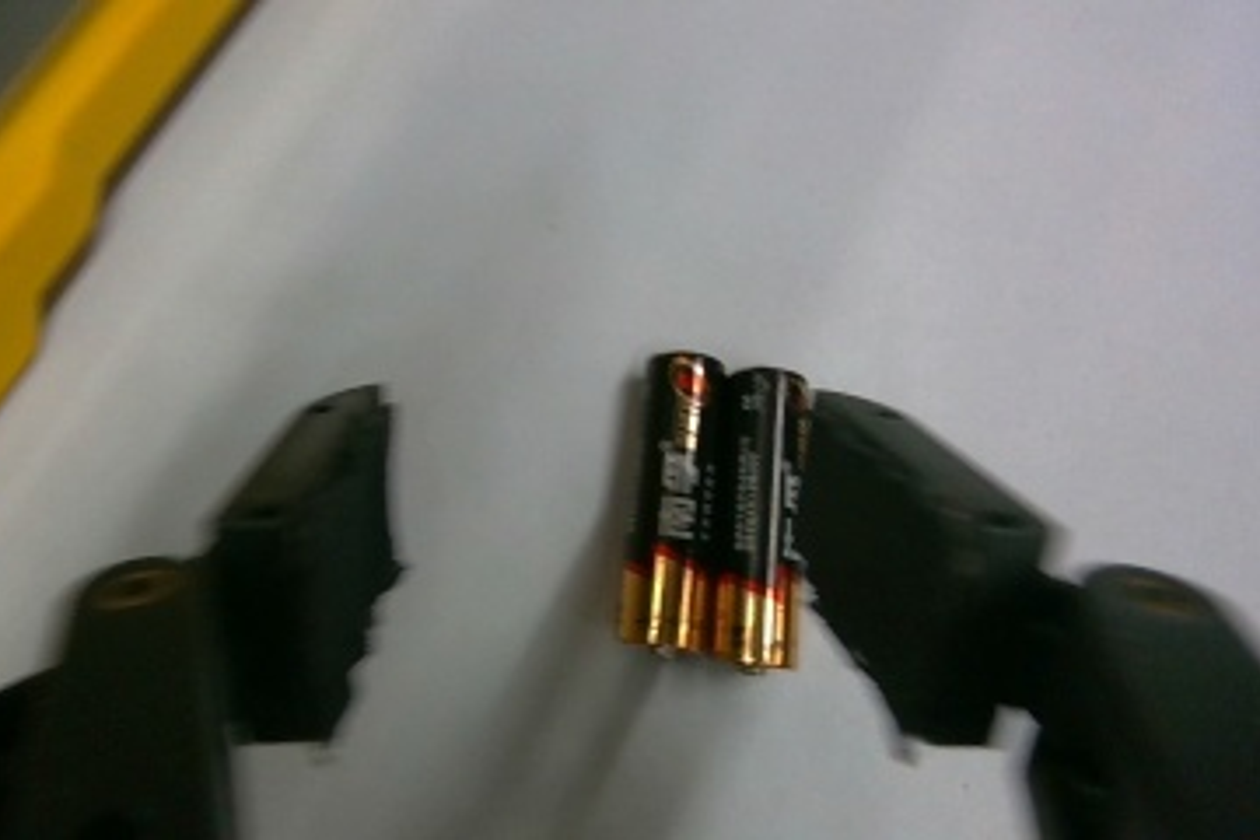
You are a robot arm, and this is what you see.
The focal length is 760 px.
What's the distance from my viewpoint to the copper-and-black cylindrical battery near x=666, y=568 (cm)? approximately 11.8 cm
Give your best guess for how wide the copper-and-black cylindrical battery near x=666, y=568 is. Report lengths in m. approximately 0.011 m
